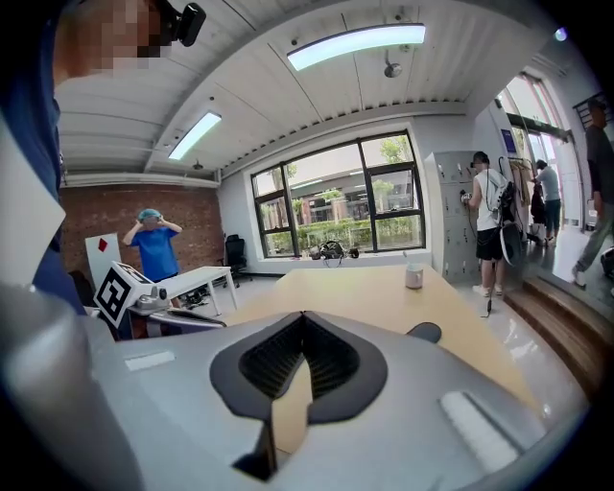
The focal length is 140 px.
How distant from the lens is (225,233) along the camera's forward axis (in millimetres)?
3582

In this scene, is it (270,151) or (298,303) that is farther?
(270,151)

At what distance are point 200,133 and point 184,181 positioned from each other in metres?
1.641

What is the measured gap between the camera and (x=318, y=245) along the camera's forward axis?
303.5 centimetres

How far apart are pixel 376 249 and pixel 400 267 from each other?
72.75 inches

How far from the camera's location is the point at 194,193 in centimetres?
287.3

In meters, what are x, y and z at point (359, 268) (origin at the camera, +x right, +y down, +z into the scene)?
(0.368, 0.199, 0.948)

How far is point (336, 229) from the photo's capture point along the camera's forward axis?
2848 mm

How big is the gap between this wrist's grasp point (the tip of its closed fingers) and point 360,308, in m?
0.526

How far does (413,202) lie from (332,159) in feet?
5.696

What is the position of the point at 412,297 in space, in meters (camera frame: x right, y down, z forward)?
(0.446, 0.243, 0.501)

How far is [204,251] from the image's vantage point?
121.24 inches

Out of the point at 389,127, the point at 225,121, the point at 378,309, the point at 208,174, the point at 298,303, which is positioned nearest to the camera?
the point at 378,309

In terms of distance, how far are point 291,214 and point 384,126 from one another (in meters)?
2.423

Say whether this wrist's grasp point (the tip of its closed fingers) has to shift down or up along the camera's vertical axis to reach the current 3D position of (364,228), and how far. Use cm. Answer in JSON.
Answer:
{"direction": "up", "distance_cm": 27.1}

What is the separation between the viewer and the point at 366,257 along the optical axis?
2387mm

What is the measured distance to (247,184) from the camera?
313.6cm

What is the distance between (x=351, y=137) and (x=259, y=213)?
2.561 meters

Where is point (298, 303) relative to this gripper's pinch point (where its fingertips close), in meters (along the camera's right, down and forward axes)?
(-0.026, 0.245, 0.536)

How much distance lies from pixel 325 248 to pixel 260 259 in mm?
1638

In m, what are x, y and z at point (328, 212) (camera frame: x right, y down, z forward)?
(0.457, -0.560, 2.849)

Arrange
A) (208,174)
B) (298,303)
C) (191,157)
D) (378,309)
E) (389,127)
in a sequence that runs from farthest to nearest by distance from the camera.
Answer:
(208,174)
(191,157)
(389,127)
(298,303)
(378,309)

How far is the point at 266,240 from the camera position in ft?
11.369

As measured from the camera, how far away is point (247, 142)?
2.335m

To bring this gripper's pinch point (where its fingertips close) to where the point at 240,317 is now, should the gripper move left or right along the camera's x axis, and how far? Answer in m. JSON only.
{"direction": "left", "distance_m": 0.285}

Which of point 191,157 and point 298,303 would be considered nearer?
point 298,303
